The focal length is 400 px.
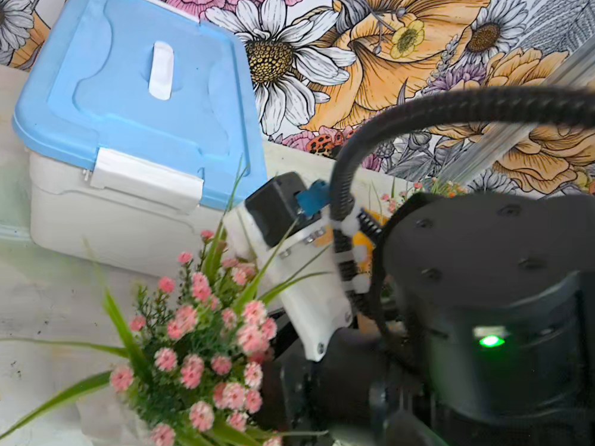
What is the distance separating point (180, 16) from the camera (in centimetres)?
52.3

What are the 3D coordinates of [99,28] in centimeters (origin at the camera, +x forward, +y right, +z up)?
(40.3, -21.9, 20.4)

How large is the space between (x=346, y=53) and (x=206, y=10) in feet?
0.877

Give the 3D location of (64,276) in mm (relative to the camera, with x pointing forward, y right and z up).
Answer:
(393, -255, -56)

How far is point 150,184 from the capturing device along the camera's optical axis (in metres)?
0.313

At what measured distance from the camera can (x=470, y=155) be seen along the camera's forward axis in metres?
1.047

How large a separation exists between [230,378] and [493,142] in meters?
0.960

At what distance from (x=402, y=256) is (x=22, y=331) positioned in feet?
1.177

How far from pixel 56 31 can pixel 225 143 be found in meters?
0.202

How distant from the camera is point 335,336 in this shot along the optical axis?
0.768 ft

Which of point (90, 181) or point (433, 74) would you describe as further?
point (433, 74)

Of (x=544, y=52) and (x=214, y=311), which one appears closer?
(x=214, y=311)

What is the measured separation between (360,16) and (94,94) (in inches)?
20.44

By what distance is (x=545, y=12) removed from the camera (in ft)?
2.709

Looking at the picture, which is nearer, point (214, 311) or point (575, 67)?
point (214, 311)

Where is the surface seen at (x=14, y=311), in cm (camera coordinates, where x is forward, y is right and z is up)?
(34.3, -27.9, -8.4)

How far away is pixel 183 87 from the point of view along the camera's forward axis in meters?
0.419

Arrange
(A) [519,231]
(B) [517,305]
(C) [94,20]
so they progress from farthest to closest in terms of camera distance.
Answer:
(C) [94,20] → (A) [519,231] → (B) [517,305]

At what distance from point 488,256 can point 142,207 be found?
29.6 cm

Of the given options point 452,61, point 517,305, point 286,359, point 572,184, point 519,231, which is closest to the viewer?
point 517,305

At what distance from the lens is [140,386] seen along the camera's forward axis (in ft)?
0.686

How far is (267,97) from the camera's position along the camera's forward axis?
0.771 m

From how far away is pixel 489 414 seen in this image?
16.4cm
